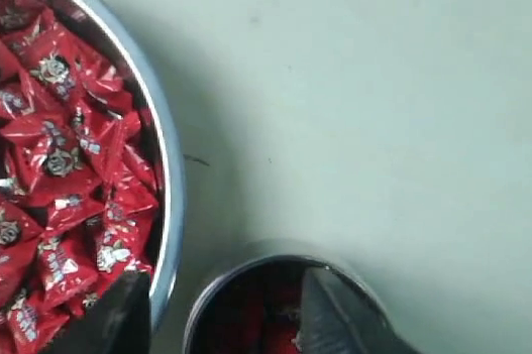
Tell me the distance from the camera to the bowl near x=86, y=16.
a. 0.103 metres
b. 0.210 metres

b.

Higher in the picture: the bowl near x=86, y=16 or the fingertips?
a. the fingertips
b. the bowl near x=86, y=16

b.

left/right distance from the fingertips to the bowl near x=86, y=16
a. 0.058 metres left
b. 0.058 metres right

a.

